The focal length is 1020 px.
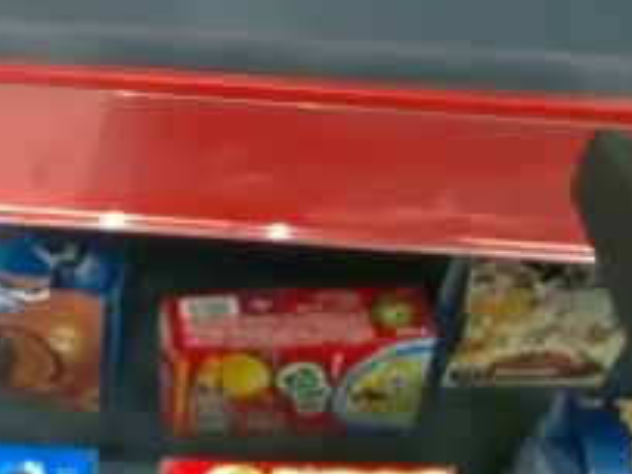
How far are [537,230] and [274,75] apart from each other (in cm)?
7.1

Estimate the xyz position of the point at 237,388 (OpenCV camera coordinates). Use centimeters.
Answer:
(-4.4, 8.2, 55.3)

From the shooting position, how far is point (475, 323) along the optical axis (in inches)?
22.91

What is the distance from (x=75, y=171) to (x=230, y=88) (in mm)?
41

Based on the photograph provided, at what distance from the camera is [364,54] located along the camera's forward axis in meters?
0.234

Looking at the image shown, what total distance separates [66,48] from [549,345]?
0.428 meters

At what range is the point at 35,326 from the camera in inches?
21.24

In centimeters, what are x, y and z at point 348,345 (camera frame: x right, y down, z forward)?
(1.4, 5.6, 54.1)

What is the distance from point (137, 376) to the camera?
1.942 feet

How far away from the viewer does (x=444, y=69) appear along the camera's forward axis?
237 millimetres

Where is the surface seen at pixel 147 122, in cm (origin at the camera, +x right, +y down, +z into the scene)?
(-3.9, -2.6, 23.0)

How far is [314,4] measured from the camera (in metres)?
0.240

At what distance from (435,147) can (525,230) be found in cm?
3.1

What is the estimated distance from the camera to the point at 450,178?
9.57 inches

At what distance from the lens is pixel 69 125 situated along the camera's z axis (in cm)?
22.8

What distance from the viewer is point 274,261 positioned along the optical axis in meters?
0.583
